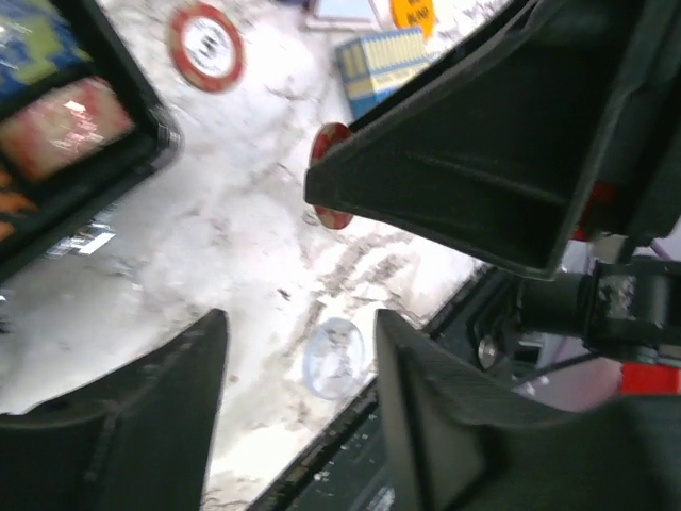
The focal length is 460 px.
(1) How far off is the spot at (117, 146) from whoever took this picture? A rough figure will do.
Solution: About 15 cm from the camera.
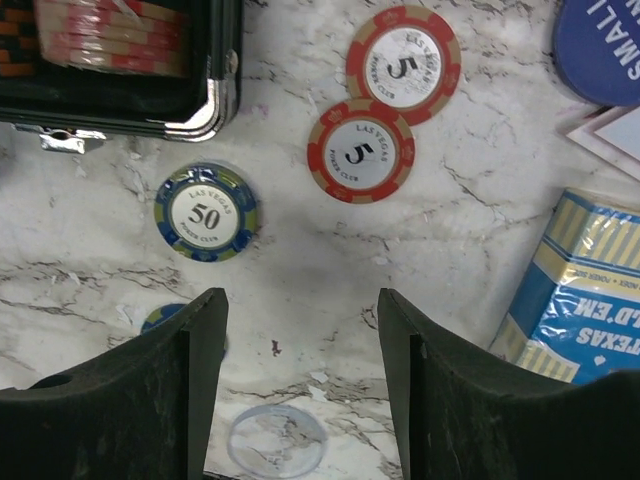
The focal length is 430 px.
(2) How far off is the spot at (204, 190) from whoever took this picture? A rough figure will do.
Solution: About 17 cm from the camera.
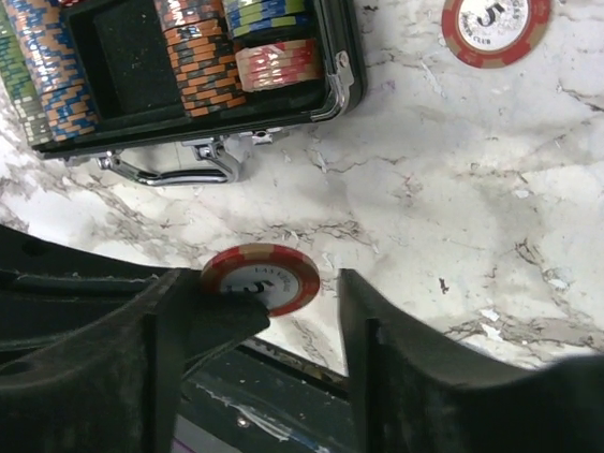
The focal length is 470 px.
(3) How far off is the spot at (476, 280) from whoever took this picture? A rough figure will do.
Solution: About 24 cm from the camera.
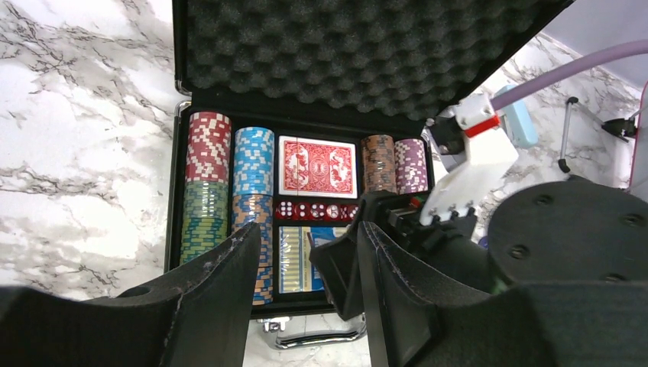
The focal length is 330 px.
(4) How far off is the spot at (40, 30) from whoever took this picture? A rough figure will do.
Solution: About 32 cm from the camera.
